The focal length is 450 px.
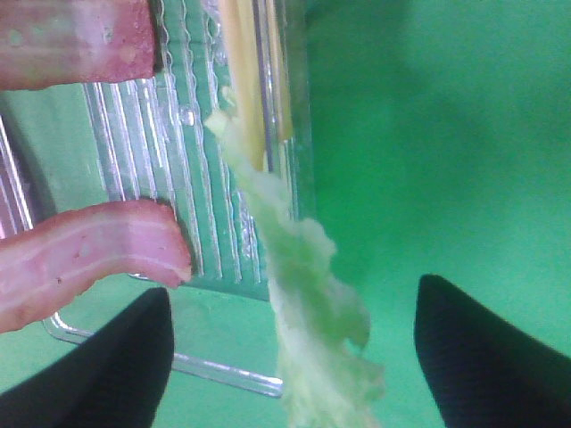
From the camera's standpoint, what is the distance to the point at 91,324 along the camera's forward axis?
22.7 cm

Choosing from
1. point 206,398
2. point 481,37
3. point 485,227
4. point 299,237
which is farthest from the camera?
point 206,398

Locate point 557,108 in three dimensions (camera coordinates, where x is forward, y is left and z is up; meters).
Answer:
(0.151, -0.091, 0.030)

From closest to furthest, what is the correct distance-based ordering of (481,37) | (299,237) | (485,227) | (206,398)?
(299,237), (481,37), (485,227), (206,398)

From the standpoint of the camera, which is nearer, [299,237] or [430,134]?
[299,237]

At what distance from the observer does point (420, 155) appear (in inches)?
6.80

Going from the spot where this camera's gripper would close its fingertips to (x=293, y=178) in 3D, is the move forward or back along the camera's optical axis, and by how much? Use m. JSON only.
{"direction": "forward", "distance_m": 0.075}

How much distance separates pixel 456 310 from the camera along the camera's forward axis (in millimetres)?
97

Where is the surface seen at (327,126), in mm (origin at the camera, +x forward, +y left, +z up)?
(183, -18, 29)

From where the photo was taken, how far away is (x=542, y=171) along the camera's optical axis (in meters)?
0.159

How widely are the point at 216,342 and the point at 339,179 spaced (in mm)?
94

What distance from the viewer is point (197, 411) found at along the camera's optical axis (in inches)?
10.95

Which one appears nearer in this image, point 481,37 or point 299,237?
point 299,237

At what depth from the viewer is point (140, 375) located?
9.7 cm

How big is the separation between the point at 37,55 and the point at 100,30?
0.029 metres

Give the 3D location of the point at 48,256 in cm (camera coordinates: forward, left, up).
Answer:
(21.1, 11.1, -2.8)

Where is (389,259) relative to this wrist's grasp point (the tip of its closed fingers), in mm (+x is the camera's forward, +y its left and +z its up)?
(72, -45, 5)

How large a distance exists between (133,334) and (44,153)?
19.3cm

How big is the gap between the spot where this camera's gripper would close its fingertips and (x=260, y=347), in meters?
0.089

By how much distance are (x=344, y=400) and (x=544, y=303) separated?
100mm

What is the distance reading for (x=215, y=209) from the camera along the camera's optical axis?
21.8cm

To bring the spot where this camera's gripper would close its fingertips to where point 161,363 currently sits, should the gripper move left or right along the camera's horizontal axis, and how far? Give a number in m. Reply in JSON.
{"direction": "left", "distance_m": 0.030}

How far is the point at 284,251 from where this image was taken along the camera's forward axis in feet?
0.343

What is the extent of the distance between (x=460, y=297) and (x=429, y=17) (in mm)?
100

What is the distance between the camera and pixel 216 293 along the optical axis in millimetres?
237

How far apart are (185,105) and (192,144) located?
0.059ft
